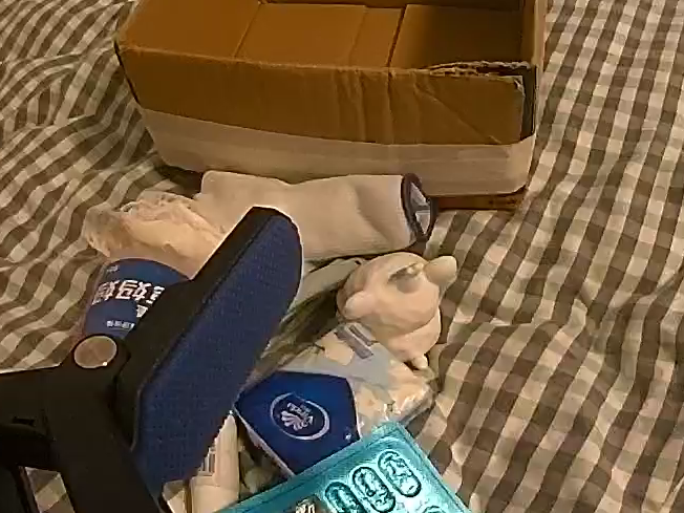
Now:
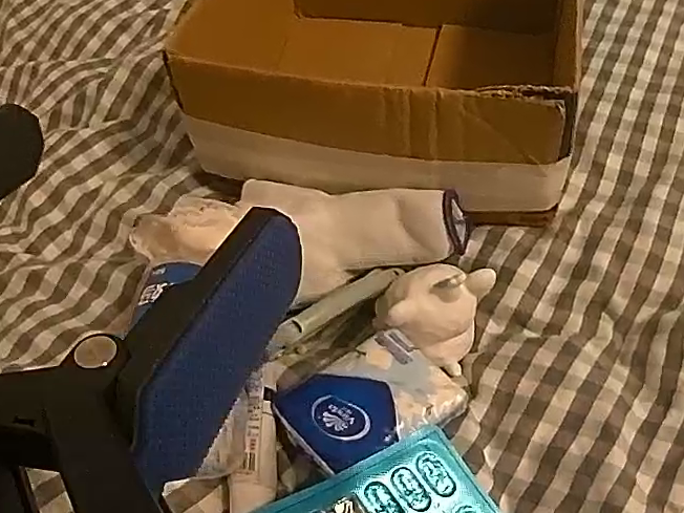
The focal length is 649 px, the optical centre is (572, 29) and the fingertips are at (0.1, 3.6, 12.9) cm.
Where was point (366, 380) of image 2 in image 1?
[325, 376]
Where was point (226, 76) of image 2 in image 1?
[179, 64]
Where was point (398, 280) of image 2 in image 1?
[357, 270]
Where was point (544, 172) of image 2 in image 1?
[507, 152]
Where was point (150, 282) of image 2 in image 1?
[106, 280]
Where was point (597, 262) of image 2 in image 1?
[567, 246]
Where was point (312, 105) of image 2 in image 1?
[267, 91]
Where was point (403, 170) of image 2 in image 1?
[359, 155]
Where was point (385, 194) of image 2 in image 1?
[344, 181]
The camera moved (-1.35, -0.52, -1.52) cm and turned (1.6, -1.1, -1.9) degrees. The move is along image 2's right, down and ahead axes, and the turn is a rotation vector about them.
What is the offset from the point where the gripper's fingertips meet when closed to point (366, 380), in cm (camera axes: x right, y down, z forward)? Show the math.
Match in image 1: (325, 376)
Lens distortion: too large to triangulate
Estimated depth ≈ 23.6 cm
Right of the camera ≈ -8.7 cm
Down from the camera ≈ 14.9 cm
Offset = (right, down, depth) - fingertips = (-8.7, 14.9, 23.6) - (0.1, 3.6, 12.9) = (-8.8, 11.3, 10.7) cm
Between the fingers? no
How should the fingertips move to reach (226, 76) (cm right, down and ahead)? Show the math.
Match in image 1: (179, 64)
Lens distortion: too large to triangulate
Estimated depth ≈ 27.9 cm
Right of the camera ≈ -16.6 cm
Down from the camera ≈ 2.2 cm
Offset = (right, down, depth) - fingertips = (-16.6, 2.2, 27.9) - (0.1, 3.6, 12.9) = (-16.7, -1.4, 15.0) cm
Between the fingers? no
